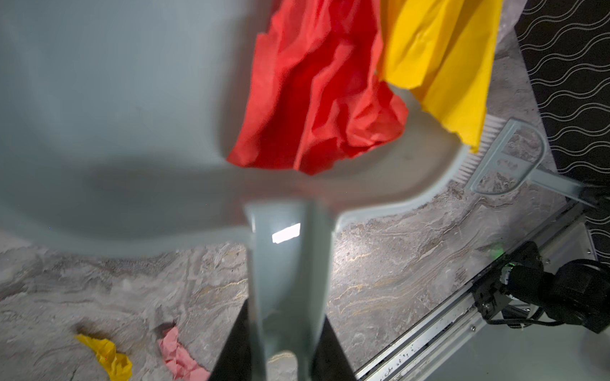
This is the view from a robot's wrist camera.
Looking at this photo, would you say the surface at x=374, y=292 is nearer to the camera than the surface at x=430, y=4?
No
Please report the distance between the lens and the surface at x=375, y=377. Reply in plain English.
I'd say 17 inches.
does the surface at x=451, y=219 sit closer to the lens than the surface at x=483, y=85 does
No
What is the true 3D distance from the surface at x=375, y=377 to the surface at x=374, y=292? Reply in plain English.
About 5 inches, straight-line.
